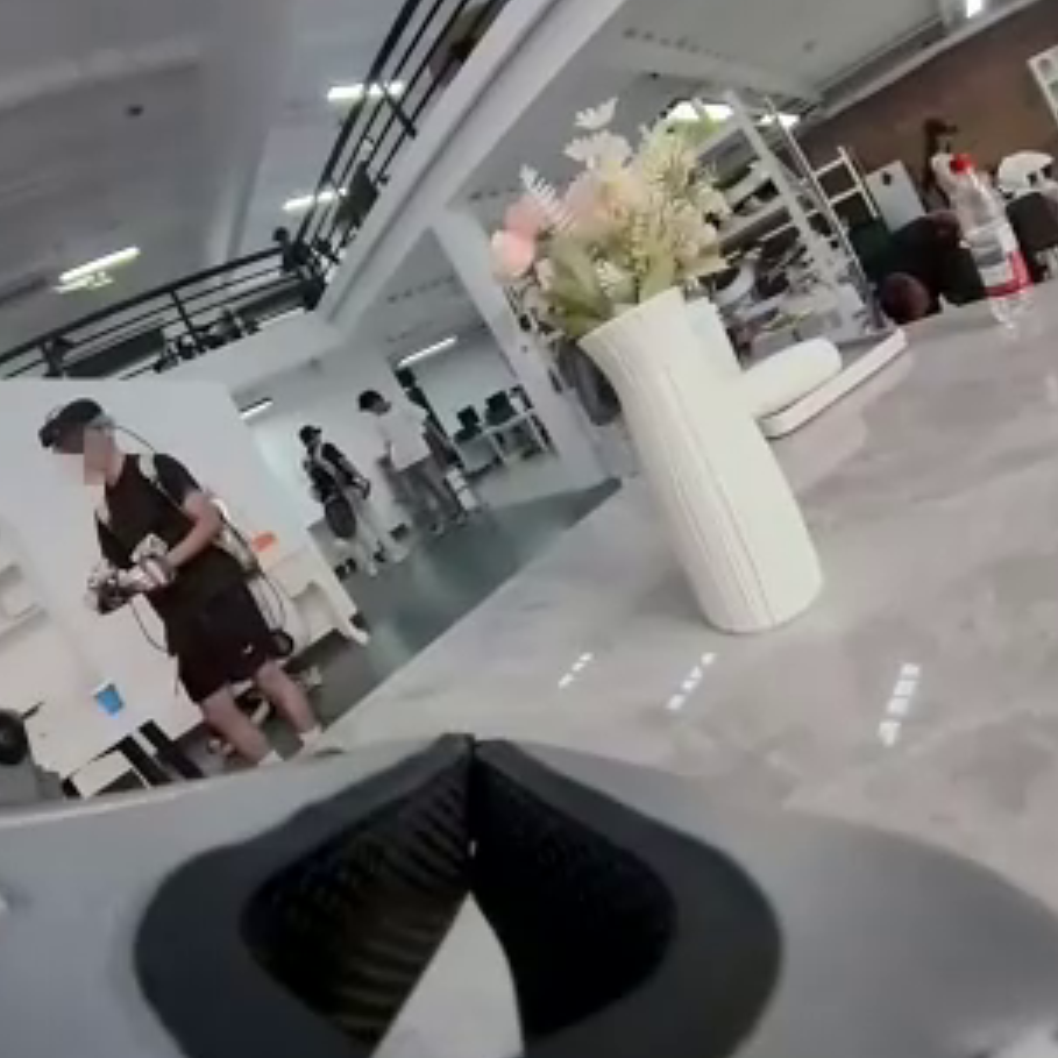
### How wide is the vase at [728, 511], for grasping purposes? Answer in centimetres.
Looks like 8.0 centimetres.

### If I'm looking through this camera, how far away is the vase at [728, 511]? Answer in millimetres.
325 millimetres.

